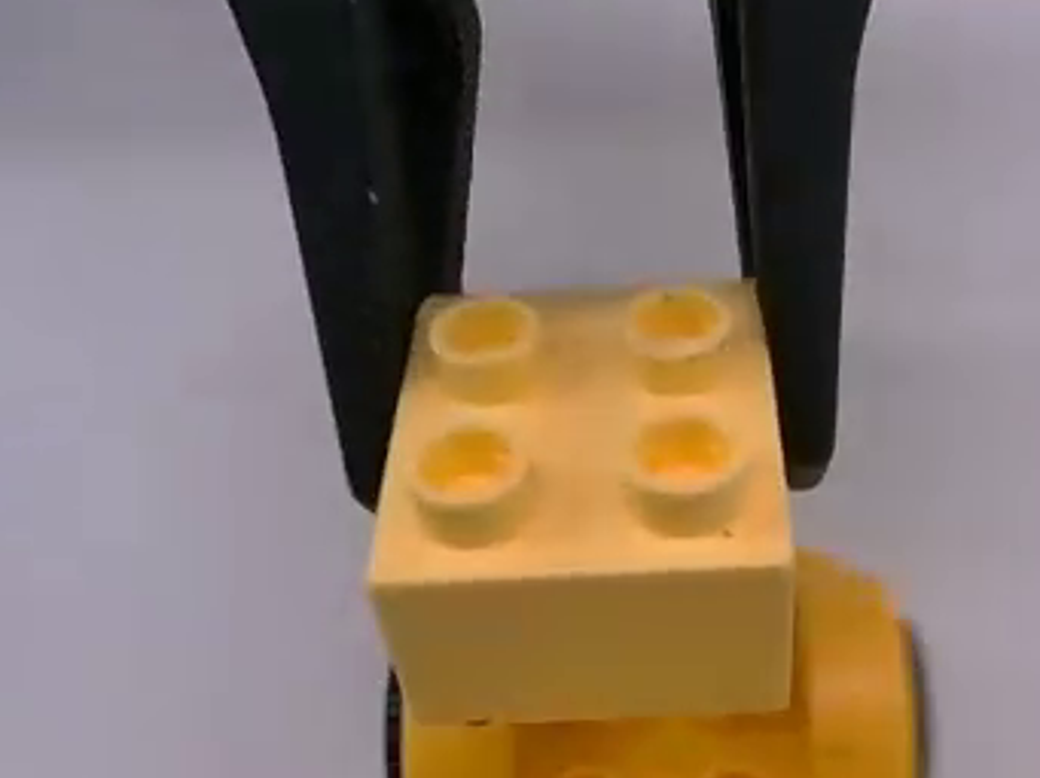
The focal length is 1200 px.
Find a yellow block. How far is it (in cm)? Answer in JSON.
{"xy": [584, 642], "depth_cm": 9.4}
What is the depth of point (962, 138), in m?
0.267
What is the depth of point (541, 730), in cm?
13.3
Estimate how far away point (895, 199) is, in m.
0.251
